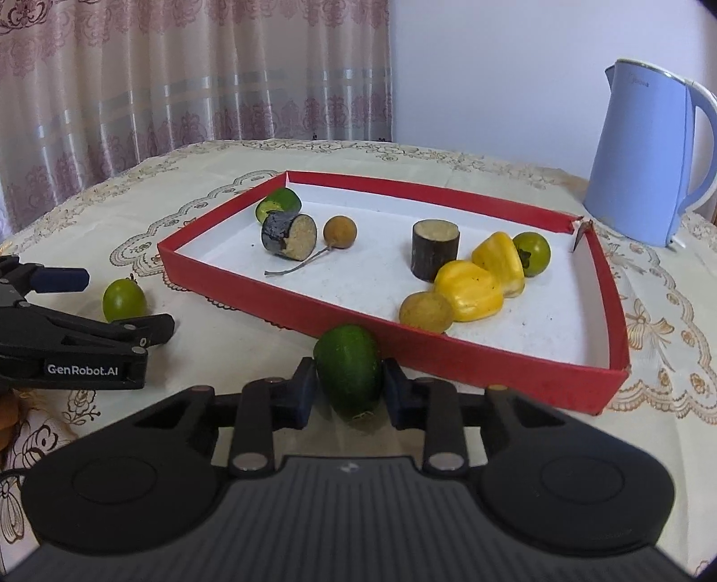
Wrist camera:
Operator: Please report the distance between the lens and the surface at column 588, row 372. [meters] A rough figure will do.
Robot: Approximately 0.12 meters.
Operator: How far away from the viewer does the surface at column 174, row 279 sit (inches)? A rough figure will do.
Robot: Close to 9 inches.
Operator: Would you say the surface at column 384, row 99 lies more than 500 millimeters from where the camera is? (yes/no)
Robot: yes
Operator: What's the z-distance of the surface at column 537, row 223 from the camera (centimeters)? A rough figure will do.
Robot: Maybe 27 centimeters.
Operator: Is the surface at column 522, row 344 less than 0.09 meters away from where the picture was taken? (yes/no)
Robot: no
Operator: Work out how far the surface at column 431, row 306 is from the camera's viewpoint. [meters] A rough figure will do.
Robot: Approximately 0.18 meters.
